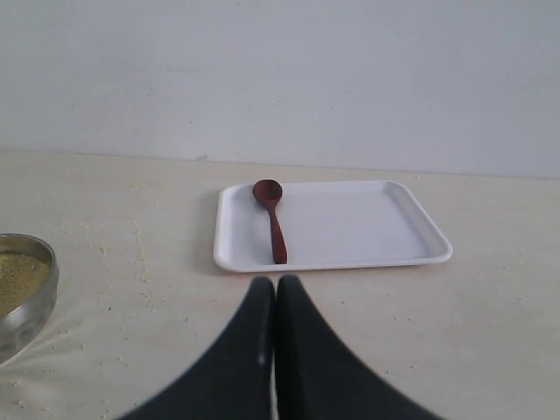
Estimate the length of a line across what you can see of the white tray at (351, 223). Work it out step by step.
True span ~ 26.3 cm
Edges: (216, 229), (433, 222)
Span in the image = sqrt((433 - 216)**2 + (229 - 222)**2) = 217 px
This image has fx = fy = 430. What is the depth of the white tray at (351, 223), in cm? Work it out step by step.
Distance = focal length * true span / span in the image = 430 * 26.3 / 217 = 52.1 cm
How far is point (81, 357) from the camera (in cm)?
36.1
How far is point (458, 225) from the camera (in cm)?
54.3
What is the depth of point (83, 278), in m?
0.45
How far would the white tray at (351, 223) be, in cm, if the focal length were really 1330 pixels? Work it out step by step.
Distance = focal length * true span / span in the image = 1330 * 26.3 / 217 = 161.2 cm
